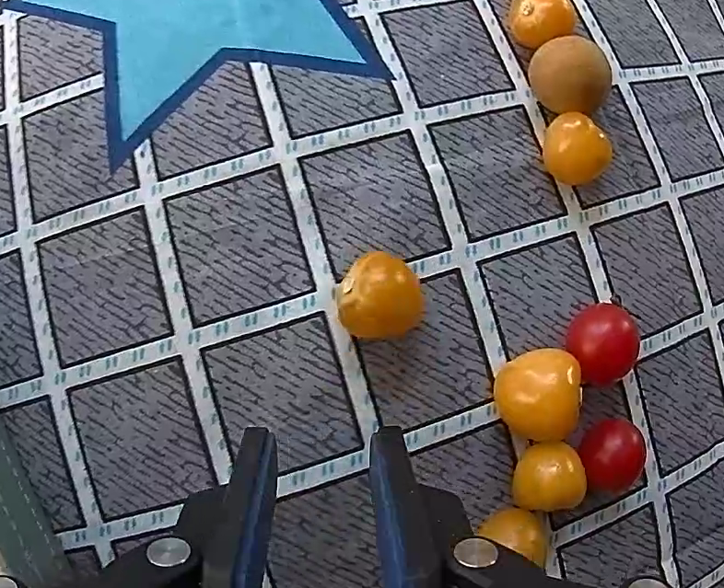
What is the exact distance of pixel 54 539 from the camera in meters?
0.127

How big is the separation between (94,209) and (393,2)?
11.5 centimetres

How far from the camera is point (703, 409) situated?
6.27 inches

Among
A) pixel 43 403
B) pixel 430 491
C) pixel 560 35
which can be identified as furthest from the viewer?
pixel 560 35

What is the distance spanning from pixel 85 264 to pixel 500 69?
0.140 metres

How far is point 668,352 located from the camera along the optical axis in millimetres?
160

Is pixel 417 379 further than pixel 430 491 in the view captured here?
Yes

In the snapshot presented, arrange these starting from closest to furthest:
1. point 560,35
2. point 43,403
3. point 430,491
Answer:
point 430,491
point 43,403
point 560,35

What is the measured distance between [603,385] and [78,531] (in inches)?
6.12

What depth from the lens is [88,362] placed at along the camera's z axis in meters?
0.140

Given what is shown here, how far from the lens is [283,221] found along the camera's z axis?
153 mm

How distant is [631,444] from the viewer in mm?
139

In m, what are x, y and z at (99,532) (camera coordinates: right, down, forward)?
(-0.070, 0.065, 0.132)

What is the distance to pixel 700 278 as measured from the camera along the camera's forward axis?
0.165 metres

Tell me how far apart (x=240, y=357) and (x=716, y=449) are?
15.4cm

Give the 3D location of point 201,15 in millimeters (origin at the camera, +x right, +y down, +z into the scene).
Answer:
(-50, -90, 161)

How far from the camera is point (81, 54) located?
0.508 feet

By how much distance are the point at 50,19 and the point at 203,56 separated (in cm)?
6.0

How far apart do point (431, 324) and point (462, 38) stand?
0.094m

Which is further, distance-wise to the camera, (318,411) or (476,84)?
(476,84)

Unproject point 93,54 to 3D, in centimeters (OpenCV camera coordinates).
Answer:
(-8.4, -7.7, 15.5)

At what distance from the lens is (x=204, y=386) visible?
0.143 metres
